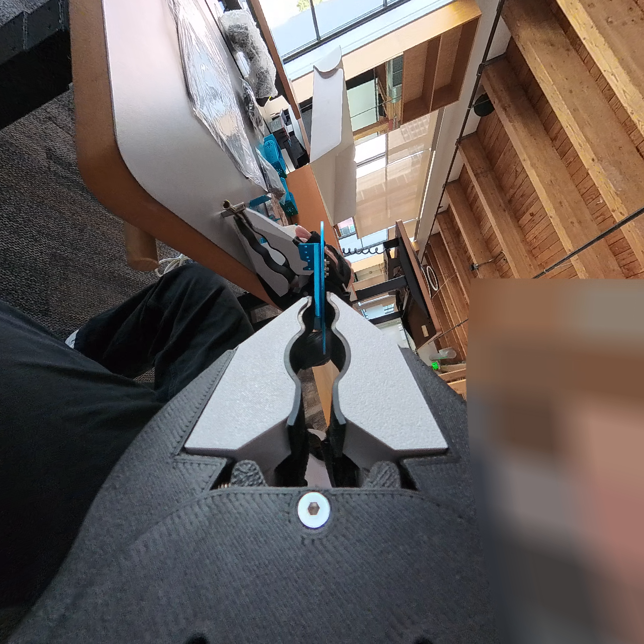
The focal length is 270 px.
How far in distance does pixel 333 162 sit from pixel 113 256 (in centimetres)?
87.0

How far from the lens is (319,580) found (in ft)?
0.138

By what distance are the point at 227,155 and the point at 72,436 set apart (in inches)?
13.71

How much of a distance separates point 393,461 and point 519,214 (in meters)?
5.437

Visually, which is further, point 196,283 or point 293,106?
point 293,106

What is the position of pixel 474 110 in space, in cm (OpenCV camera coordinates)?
(222.1, -308.6, 393.7)

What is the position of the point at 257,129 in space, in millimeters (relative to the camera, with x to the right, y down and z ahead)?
(-132, -392, 550)

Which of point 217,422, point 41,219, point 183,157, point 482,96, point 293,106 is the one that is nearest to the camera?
point 217,422

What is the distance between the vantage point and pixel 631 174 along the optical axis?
93.02 inches

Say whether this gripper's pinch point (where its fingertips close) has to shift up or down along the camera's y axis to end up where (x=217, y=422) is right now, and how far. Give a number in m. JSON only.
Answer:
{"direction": "down", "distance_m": 0.041}

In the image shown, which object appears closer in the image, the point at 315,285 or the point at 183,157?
the point at 315,285

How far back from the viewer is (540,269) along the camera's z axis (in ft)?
13.509

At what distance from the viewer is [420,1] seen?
298.1 cm

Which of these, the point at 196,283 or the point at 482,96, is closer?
the point at 196,283

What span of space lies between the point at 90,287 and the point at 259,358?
3.501ft

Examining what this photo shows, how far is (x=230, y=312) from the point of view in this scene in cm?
55.2

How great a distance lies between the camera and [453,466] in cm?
6.1

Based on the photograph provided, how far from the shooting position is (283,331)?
10.4 centimetres

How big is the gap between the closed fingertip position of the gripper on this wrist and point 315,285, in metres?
0.020

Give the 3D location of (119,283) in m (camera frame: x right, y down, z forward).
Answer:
(-0.732, -0.140, 0.975)

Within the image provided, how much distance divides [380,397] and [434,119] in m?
5.689

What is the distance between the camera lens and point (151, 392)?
338 mm

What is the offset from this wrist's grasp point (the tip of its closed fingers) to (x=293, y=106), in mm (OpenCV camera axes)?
(-168, -1257, 1439)

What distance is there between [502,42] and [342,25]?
6.718ft

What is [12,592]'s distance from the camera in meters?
0.168

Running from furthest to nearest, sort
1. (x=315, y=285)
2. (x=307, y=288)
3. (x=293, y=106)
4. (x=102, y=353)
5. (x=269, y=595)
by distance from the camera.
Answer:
1. (x=293, y=106)
2. (x=102, y=353)
3. (x=307, y=288)
4. (x=315, y=285)
5. (x=269, y=595)

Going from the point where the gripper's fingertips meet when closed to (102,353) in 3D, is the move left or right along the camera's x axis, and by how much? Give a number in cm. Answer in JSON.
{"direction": "left", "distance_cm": 50.2}
